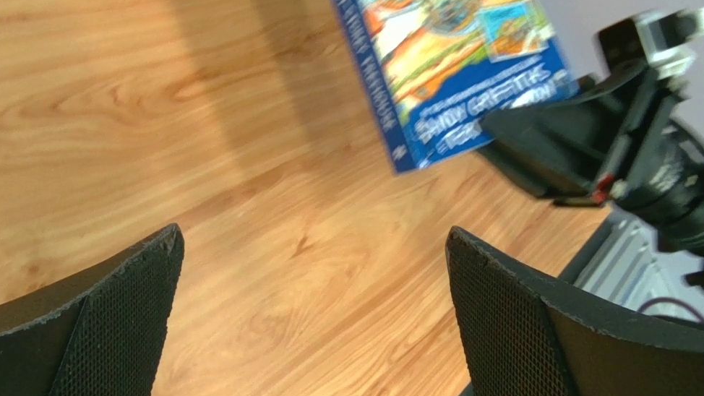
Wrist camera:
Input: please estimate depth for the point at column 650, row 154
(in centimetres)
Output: ~30.3 centimetres.
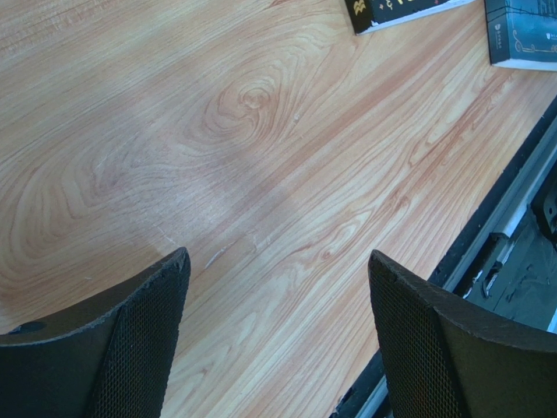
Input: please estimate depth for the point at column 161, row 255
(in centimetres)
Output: ~16.3 centimetres.
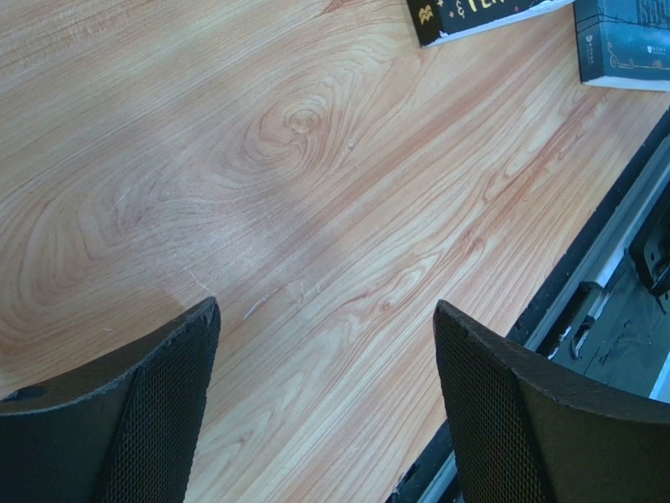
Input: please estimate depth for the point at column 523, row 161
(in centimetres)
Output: ~28.0 centimetres.
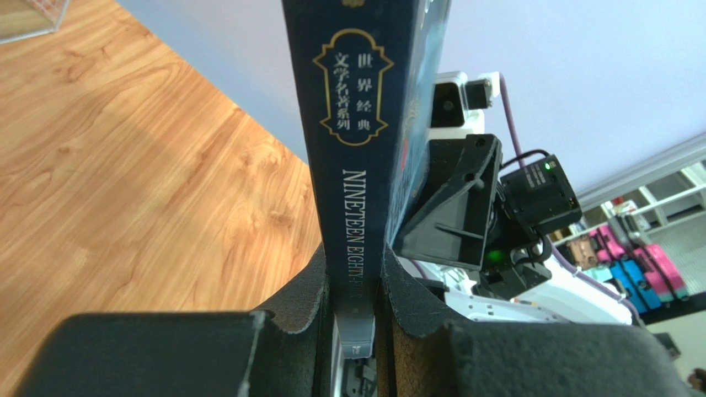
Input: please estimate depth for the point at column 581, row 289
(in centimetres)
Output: ~42.1 centimetres.
